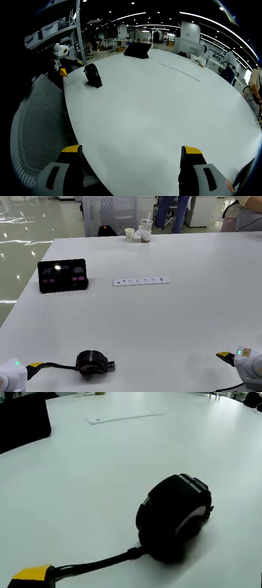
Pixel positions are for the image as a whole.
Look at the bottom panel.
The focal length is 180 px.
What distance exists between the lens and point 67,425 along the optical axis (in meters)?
0.522

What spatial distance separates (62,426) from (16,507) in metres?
0.357

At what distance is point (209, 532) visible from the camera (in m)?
0.227

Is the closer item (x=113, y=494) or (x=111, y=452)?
(x=113, y=494)

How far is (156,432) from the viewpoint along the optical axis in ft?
1.635

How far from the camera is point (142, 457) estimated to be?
0.378 metres

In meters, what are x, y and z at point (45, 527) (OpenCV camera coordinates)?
(-0.122, 0.052, 0.224)

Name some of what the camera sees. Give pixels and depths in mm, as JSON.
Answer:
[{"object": "tape measure", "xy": [173, 515], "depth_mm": 156}]

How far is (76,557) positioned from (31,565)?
0.062m

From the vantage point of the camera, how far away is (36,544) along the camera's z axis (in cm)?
20.3

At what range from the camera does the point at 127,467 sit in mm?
343

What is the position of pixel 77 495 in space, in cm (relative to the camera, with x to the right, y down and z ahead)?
(-8.6, 0.8, 27.7)

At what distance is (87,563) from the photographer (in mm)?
185

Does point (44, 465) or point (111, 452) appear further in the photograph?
point (111, 452)

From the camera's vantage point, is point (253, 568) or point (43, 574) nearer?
point (43, 574)

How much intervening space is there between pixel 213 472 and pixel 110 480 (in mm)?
217

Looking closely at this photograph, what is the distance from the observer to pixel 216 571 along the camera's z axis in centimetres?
18.1

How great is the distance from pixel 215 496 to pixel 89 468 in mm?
240
